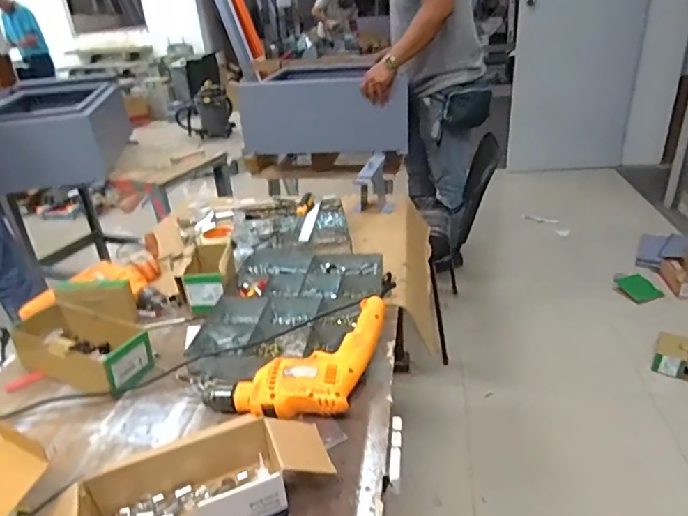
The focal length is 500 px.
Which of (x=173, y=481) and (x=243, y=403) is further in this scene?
(x=243, y=403)

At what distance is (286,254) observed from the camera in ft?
3.850

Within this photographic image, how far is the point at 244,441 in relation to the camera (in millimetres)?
673

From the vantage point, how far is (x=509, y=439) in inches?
56.09

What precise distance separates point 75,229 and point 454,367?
73.65 inches

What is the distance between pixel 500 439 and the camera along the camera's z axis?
1.432 m

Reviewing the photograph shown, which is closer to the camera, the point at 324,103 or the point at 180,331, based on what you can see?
the point at 180,331

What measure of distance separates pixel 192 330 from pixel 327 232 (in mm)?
475

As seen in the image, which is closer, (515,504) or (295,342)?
(295,342)

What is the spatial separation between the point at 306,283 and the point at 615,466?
1027mm

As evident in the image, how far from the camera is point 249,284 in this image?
1061 millimetres

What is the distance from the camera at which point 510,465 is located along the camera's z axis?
1368mm

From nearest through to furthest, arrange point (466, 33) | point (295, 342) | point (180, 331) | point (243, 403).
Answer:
point (243, 403)
point (295, 342)
point (180, 331)
point (466, 33)

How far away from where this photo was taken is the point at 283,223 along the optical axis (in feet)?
4.392

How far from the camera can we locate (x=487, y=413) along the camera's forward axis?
1518 mm

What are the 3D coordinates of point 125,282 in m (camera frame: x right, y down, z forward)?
(-0.432, 0.047, 0.986)

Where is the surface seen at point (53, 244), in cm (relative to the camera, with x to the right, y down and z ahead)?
(-135.1, -6.3, 232.3)

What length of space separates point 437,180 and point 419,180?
0.254ft

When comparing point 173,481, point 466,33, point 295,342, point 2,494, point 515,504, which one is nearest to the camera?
point 2,494

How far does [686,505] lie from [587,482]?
243mm

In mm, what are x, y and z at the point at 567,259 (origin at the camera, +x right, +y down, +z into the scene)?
(1027, 8, 2301)

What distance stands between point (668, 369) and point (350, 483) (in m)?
1.490

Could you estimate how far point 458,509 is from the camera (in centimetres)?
132.3
